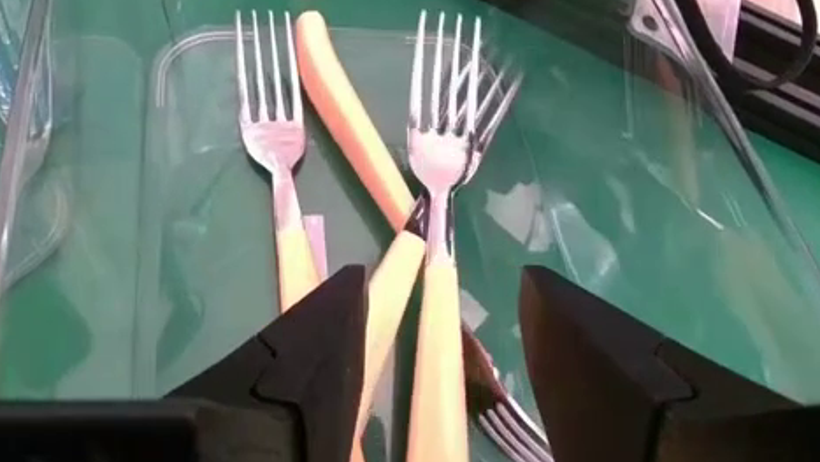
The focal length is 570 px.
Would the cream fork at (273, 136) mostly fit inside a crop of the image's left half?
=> Yes.
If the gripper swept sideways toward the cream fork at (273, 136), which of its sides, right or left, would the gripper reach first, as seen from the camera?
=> Right.
